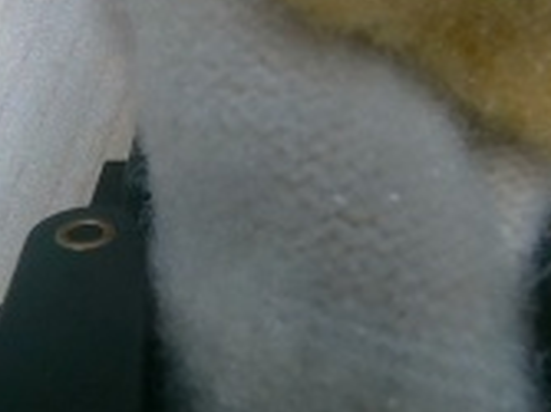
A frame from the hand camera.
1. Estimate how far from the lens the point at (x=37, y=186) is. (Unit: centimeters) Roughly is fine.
12 centimeters or so.
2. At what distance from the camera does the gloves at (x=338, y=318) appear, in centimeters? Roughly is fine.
Close to 7 centimeters.
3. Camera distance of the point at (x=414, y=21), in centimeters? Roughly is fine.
It's about 6 centimeters away.
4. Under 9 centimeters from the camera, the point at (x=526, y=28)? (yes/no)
yes
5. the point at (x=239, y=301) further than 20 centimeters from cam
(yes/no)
no
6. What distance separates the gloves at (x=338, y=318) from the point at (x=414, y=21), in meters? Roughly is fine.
Somewhere around 0.03 meters.
